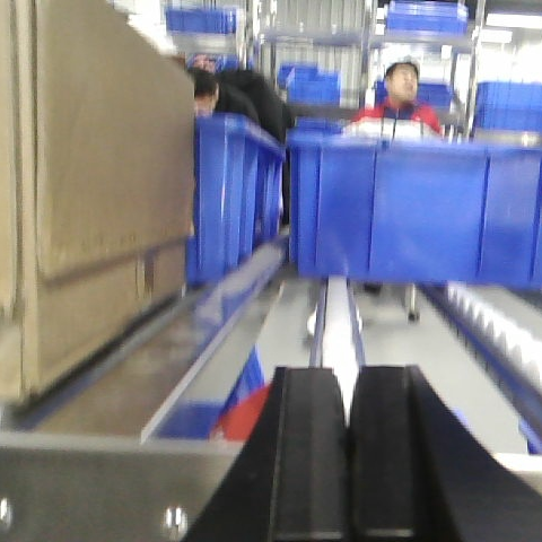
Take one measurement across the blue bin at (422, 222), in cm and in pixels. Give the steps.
Actual span ≈ 17.1 cm
Endpoints: (419, 281), (428, 143)
Apparent span = √((428 − 419)² + (281 − 143)²) = 138 px
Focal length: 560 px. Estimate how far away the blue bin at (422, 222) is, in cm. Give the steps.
Distance from the camera = focal length × actual span / apparent span = 560 × 17.1 / 138 = 69.4 cm
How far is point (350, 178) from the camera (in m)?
0.675
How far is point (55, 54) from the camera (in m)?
0.277
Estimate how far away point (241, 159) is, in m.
0.637
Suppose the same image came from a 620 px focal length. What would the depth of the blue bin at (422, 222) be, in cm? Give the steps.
Distance from the camera = focal length × actual span / apparent span = 620 × 17.1 / 138 = 76.8 cm
